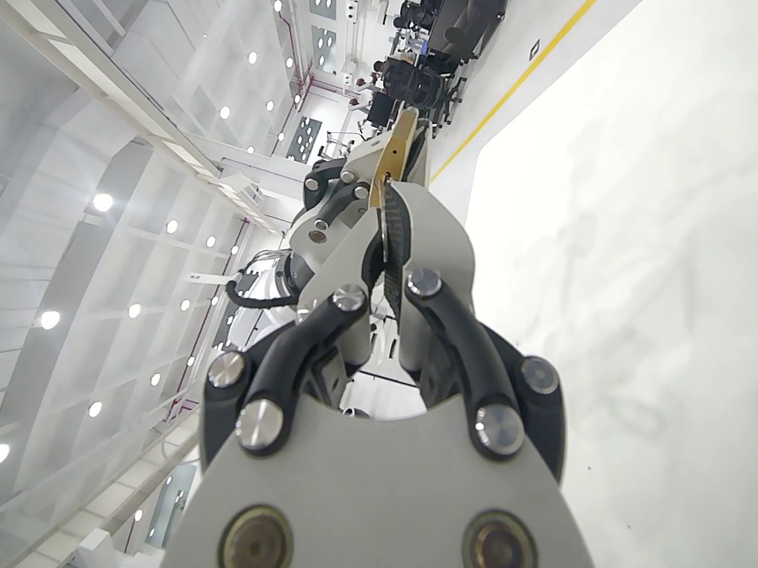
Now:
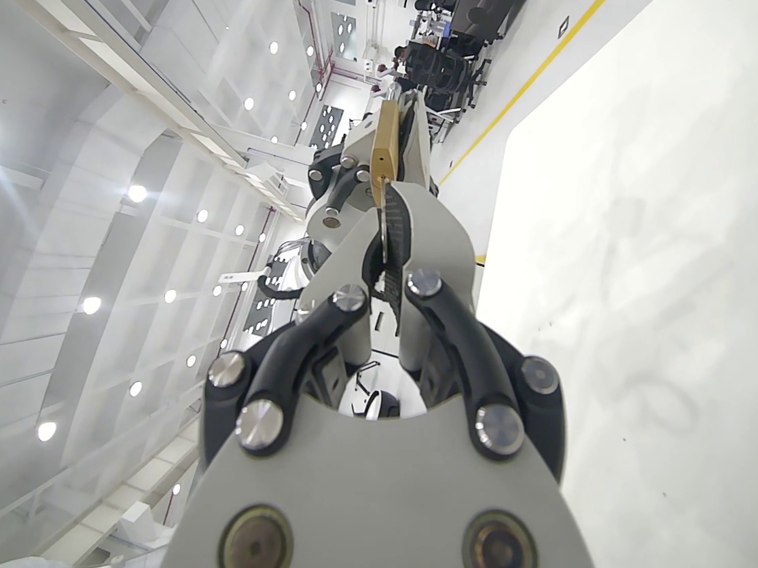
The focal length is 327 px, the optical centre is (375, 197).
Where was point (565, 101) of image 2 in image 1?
[533, 118]
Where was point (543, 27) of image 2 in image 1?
[515, 49]
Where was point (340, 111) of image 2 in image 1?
[318, 123]
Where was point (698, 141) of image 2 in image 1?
[659, 158]
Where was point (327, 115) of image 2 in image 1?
[305, 127]
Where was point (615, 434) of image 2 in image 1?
[584, 453]
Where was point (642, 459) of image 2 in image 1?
[611, 479]
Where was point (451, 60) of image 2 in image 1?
[428, 77]
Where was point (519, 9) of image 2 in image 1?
[493, 31]
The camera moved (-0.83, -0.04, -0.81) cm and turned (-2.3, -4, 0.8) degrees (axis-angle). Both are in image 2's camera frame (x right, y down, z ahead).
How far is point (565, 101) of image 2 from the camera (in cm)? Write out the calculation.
In image 1: (533, 118)
Lens distortion: small
Without the rotation = (533, 118) rotated by (2.3, 4, -0.8) degrees = (563, 98)
Disparity in y = 98 − 101 = -3 px, too small to triangulate
Estimated depth ≈ 47.3 cm
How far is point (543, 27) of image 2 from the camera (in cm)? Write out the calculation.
In image 1: (515, 49)
Lens distortion: small
Without the rotation = (515, 49) rotated by (2.3, 4, -0.8) degrees = (544, 25)
Disparity in y = 25 − 27 = -2 px, too small to triangulate
Estimated depth ≈ 259.2 cm
